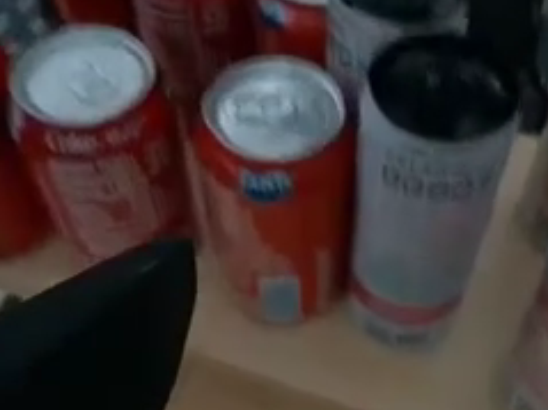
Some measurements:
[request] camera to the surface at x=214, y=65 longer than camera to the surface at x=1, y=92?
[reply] Yes.
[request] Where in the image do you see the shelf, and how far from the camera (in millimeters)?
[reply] x=413, y=395, 349 mm
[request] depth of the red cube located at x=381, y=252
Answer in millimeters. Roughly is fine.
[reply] Not visible.
